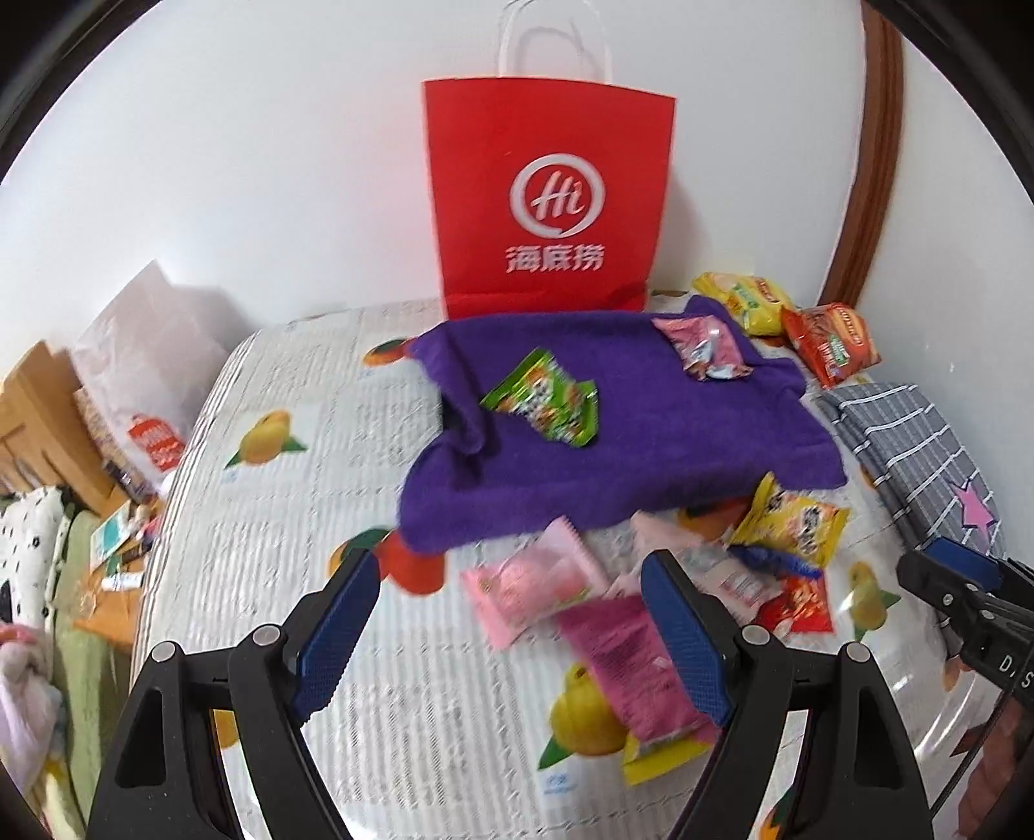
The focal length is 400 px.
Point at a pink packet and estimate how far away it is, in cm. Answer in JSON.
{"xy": [550, 576], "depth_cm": 22.4}
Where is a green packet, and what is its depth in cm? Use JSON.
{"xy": [561, 409], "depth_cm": 28.8}
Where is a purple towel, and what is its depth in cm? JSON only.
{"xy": [676, 441], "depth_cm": 31.2}
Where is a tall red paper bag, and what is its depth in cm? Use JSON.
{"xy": [547, 173], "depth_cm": 28.5}
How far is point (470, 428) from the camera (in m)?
0.286
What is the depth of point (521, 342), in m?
0.380
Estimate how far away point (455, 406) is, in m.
0.295
